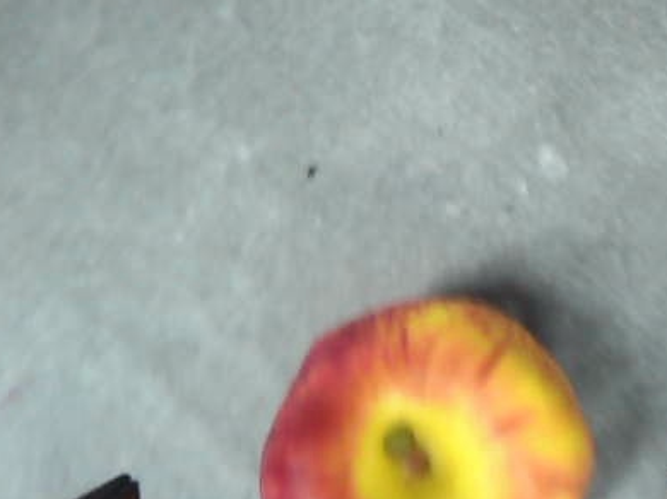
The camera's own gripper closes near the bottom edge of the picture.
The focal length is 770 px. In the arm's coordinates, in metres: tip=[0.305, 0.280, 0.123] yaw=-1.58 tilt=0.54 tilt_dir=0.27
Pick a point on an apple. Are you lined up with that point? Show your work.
Apple: at (426, 458)
Where the gripper would land: (434, 483)
Offset right in the image ~ -0.001 m
Offset up in the image ~ 0.005 m
Image right, in the arm's axes = (cos(yaw), sin(yaw)) = (cos(-1.58), sin(-1.58)) = (-0.009, -1.000)
Image up, in the arm's axes = (-sin(yaw), cos(yaw)) = (1.000, -0.009)
Move = offset right * image right + offset up * image up = -0.001 * (-0.009, -1.000) + 0.005 * (1.000, -0.009) = (0.005, 0.001) m
Goal = tip + move = (0.305, 0.280) + (0.005, 0.001) = (0.310, 0.281) m
Length of the move = sqrt(0.005**2 + 0.001**2) = 0.005 m
Lined up (within 0.02 m)? 0.005 < 0.02, so yes
